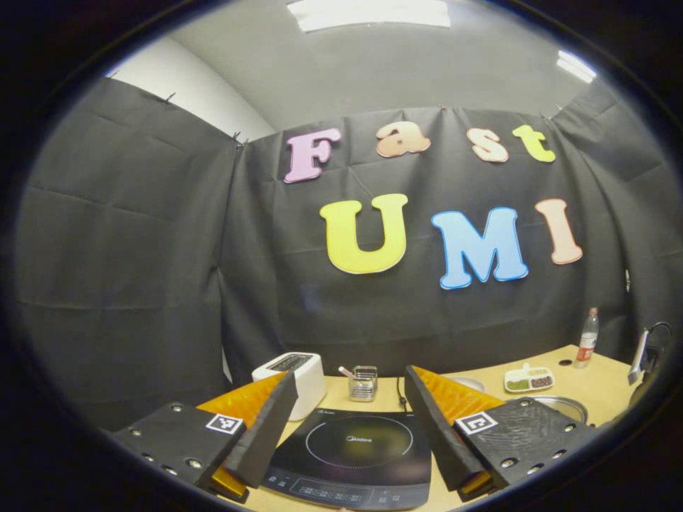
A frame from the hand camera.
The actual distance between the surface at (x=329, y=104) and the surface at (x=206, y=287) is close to 269.9 cm.
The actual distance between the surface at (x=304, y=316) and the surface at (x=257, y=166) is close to 94.2 cm.
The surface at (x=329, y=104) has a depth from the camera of 223.9 cm.
